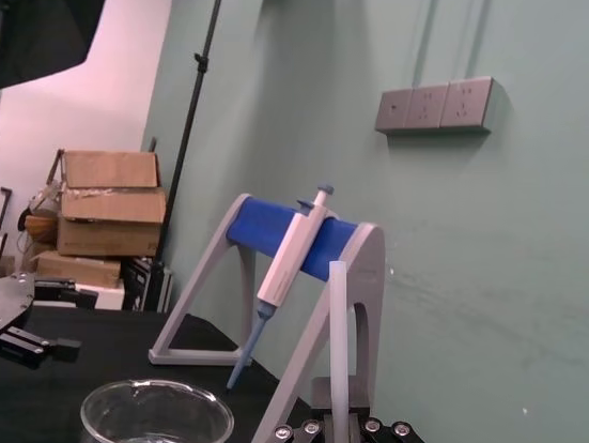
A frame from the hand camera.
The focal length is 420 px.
Q: At what distance from the camera does the point at (334, 44) appear? Round it.
A: Around 1.16 m
Q: Depth estimate for the point at (156, 90), please. Round it.
A: Around 2.56 m
Q: What's the depth of the point at (345, 219) in this frame? Round it.
A: Around 0.99 m
Q: The point at (154, 219) or the point at (34, 62), farther from camera?
A: The point at (154, 219)
